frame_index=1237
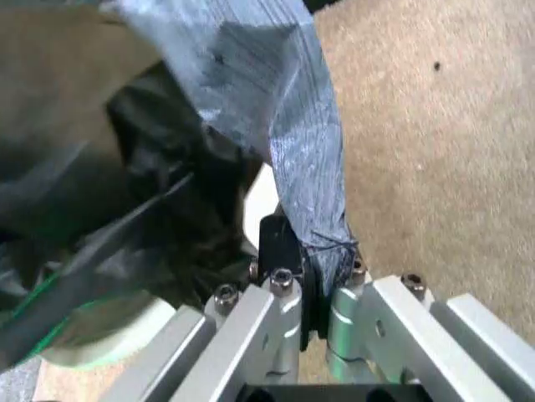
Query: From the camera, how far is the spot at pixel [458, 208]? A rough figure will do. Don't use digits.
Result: Three hundred forty millimetres.
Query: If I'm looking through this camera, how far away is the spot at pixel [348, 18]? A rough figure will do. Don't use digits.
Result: Five hundred ten millimetres.
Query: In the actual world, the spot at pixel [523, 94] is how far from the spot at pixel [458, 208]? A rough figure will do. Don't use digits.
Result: One hundred forty-four millimetres.
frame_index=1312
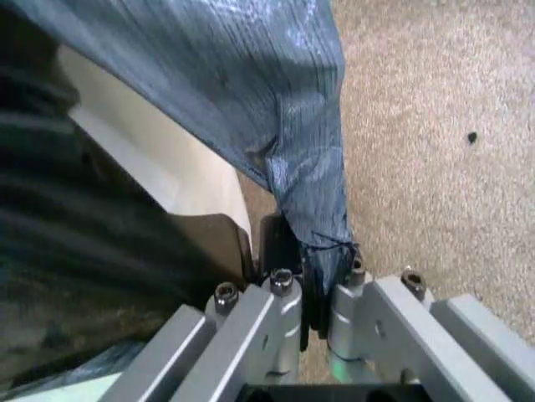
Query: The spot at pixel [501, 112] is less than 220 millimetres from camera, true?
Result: No.
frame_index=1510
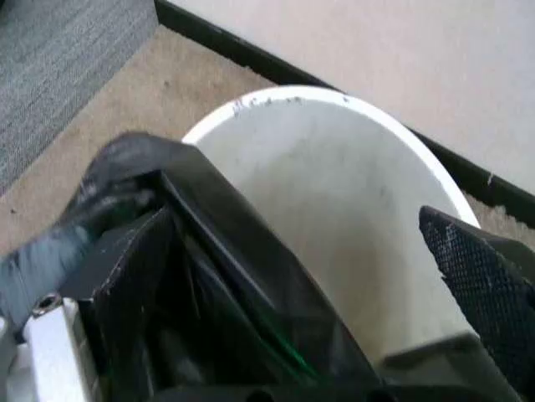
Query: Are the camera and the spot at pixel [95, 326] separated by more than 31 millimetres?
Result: Yes.
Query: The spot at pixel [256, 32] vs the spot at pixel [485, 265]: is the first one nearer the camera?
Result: No.
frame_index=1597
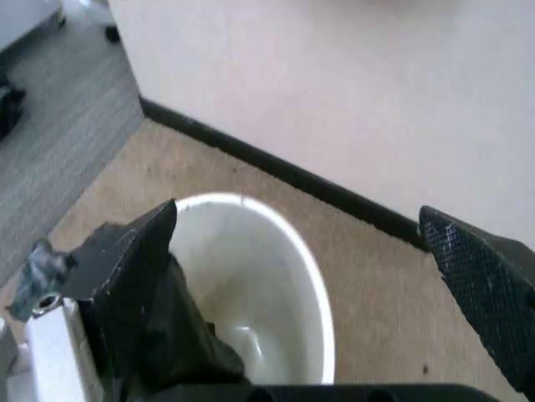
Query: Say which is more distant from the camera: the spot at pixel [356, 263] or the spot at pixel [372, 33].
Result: The spot at pixel [356, 263].
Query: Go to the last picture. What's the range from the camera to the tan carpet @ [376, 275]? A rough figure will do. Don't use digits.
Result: Five hundred fifty-three millimetres.
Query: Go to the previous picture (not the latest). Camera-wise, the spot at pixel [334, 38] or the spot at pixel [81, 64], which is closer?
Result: The spot at pixel [334, 38].
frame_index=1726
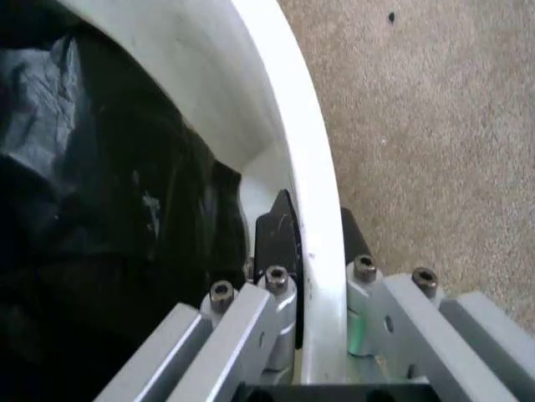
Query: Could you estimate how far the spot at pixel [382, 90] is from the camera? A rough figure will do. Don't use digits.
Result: Three hundred fifty-one millimetres.
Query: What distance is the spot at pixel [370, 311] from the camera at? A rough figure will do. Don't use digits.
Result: Eighty-seven millimetres.
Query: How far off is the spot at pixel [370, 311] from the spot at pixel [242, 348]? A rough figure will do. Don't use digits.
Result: Forty-five millimetres.
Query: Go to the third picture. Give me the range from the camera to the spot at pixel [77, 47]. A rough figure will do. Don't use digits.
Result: Six hundred fifty millimetres.
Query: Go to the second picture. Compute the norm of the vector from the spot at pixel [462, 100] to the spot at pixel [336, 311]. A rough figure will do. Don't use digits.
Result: Three hundred one millimetres.
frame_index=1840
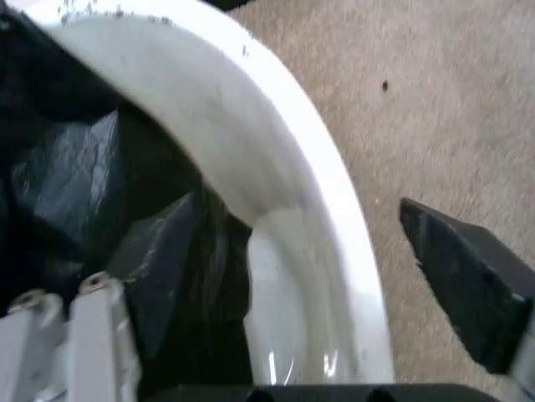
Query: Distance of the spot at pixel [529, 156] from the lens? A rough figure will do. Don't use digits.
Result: Three hundred thirty-three millimetres.
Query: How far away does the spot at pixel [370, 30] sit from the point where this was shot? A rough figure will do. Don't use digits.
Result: Four hundred twelve millimetres.
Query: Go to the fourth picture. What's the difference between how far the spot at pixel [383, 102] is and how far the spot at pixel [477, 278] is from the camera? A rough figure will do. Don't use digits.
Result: Four hundred thirteen millimetres.
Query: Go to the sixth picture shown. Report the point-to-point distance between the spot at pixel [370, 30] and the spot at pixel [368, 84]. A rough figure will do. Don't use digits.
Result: Seventy-two millimetres.
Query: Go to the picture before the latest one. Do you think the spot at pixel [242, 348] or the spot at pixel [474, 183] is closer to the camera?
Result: The spot at pixel [242, 348].
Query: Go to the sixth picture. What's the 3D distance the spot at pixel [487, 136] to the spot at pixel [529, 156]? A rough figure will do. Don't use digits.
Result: Forty-seven millimetres.
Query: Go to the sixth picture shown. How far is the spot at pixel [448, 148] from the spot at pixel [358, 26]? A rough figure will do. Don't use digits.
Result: One hundred ninety millimetres.
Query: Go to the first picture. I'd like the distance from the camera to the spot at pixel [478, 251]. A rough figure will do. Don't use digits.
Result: Three hundred seventeen millimetres.
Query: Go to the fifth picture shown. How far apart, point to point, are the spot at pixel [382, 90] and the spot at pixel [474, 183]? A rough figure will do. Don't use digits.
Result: One hundred thirty-six millimetres.
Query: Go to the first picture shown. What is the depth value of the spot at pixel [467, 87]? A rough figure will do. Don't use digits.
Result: Three hundred eighty-two millimetres.
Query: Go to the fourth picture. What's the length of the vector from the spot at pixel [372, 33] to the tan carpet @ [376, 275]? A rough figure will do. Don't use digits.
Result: Three hundred forty-two millimetres.
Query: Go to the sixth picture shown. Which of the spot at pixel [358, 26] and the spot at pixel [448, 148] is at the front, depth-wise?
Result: The spot at pixel [448, 148].
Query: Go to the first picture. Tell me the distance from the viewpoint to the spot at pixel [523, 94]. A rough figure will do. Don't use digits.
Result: Three hundred fifty millimetres.
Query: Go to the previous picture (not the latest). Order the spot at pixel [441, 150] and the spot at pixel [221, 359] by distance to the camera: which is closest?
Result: The spot at pixel [221, 359].
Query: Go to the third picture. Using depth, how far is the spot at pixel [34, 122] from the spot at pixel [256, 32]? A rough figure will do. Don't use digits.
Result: Four hundred eighty-six millimetres.
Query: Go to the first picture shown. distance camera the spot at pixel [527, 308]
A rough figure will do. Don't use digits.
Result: Two hundred eighty-two millimetres.
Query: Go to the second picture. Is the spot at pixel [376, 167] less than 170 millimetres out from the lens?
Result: No.
